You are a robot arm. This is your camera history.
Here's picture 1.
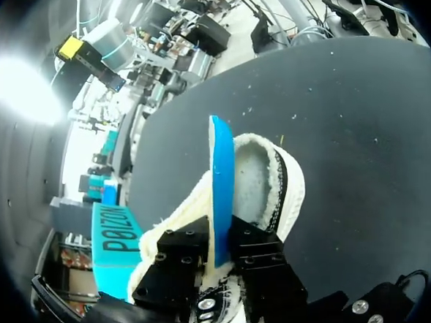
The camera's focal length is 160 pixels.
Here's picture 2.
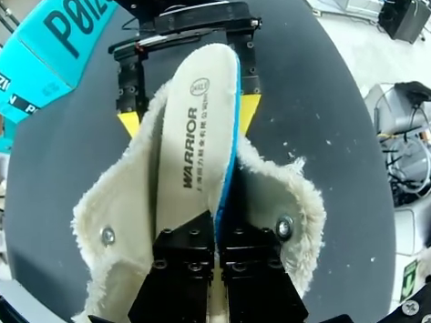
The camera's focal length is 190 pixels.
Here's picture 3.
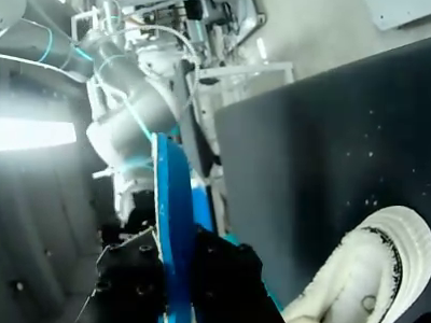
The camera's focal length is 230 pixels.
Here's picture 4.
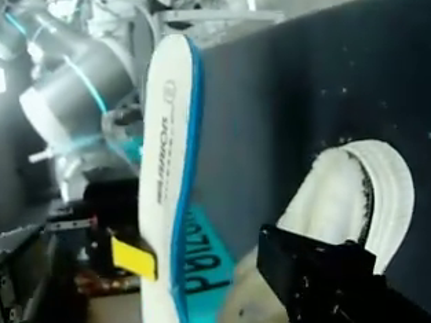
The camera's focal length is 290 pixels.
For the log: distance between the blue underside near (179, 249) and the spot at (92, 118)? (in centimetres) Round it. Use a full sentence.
The spot at (92, 118) lies at a distance from the blue underside near (179, 249) of about 30 cm.

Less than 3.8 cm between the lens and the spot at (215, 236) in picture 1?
no

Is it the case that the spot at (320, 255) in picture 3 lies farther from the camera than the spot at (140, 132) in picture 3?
no

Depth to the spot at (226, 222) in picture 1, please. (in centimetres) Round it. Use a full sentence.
Seen from the camera, the spot at (226, 222) in picture 1 lies at a depth of 9 cm.

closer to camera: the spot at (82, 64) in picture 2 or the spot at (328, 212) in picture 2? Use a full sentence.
Comparing the spot at (82, 64) in picture 2 and the spot at (328, 212) in picture 2, the smaller distance from the camera belongs to the spot at (328, 212) in picture 2.

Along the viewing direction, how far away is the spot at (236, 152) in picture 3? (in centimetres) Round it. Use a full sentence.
The spot at (236, 152) in picture 3 appears at a camera distance of 53 cm.

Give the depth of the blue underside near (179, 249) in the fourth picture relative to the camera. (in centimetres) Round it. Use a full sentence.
The camera's distance to the blue underside near (179, 249) in the fourth picture comes out to 14 cm.

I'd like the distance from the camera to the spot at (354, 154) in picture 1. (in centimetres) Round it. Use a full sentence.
Along the camera's viewing axis, the spot at (354, 154) in picture 1 is 9 cm out.

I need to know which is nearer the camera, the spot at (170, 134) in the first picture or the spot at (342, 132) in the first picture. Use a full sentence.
Between the spot at (342, 132) in the first picture and the spot at (170, 134) in the first picture, the nearer to the camera turns out to be the spot at (342, 132) in the first picture.

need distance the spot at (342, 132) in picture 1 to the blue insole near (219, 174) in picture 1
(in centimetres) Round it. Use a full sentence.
The Euclidean distance from the spot at (342, 132) in picture 1 to the blue insole near (219, 174) in picture 1 measures 11 cm.

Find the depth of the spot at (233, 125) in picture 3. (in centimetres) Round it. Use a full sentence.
Measured from the camera, the spot at (233, 125) in picture 3 is 51 cm away.

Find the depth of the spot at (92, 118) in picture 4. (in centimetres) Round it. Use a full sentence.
The depth of the spot at (92, 118) in picture 4 is 38 cm.

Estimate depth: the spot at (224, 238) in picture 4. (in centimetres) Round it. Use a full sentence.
The distance between the lens and the spot at (224, 238) in picture 4 is 59 cm.

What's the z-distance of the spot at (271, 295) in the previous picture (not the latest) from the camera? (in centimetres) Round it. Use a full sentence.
The scene depth at the spot at (271, 295) in the previous picture (not the latest) is 43 cm.

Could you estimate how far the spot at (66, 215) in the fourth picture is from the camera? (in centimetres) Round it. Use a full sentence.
The spot at (66, 215) in the fourth picture has a depth from the camera of 23 cm.

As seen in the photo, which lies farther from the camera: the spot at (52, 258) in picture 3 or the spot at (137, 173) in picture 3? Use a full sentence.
Between the spot at (52, 258) in picture 3 and the spot at (137, 173) in picture 3, the more distant from the lens is the spot at (52, 258) in picture 3.

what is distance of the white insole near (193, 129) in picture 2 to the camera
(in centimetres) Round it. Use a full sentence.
The estimated depth of the white insole near (193, 129) in picture 2 from the camera is 13 cm.

